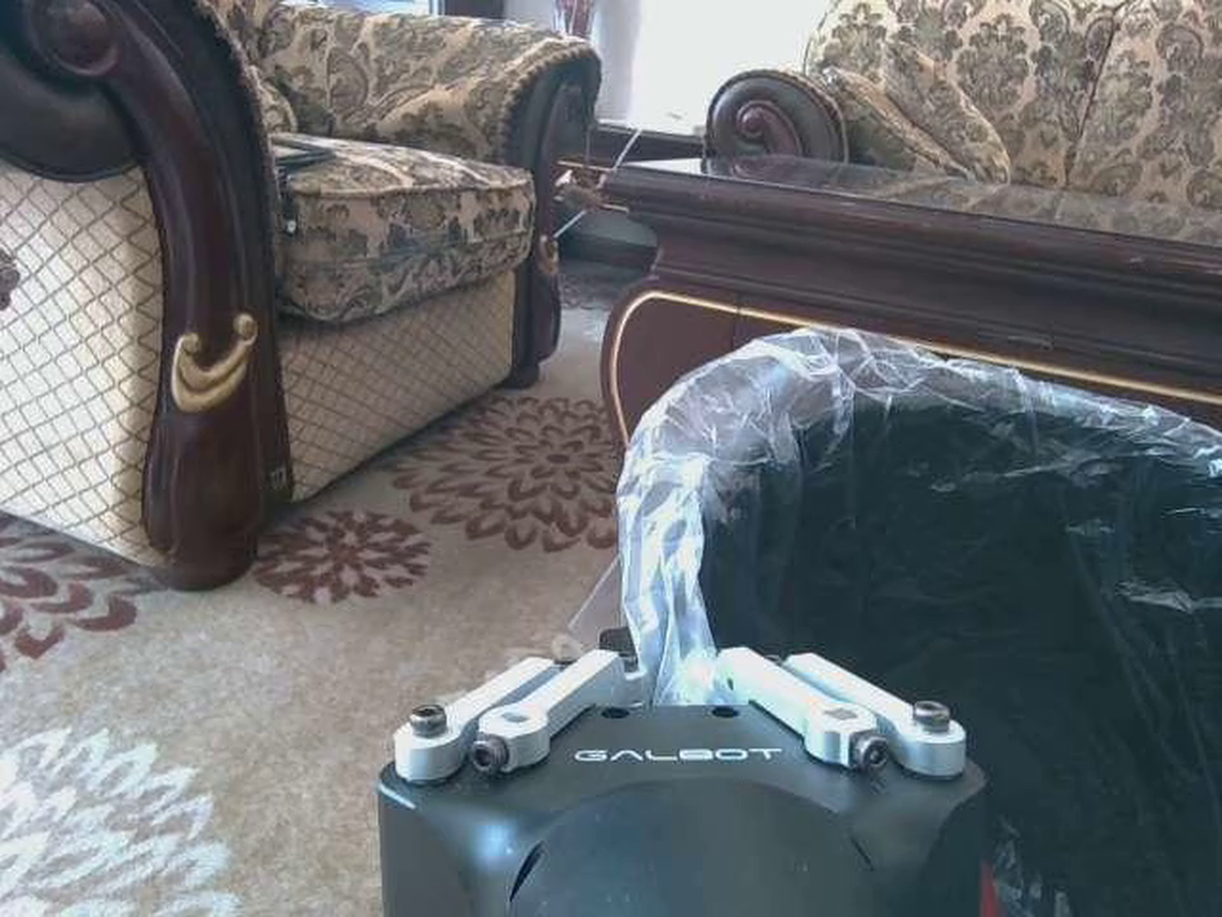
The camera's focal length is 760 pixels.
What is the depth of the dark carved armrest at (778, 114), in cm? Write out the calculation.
Actual size ≈ 29.9 cm
Opposite edges: (709, 112), (841, 116)
Apparent size = √((841 − 709)² + (116 − 112)²) = 132 px
Depth = focal length × actual size / apparent size = 760 × 29.9 / 132 = 172.2 cm
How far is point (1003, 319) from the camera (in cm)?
59.3
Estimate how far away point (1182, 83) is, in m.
1.91
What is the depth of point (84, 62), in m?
0.60
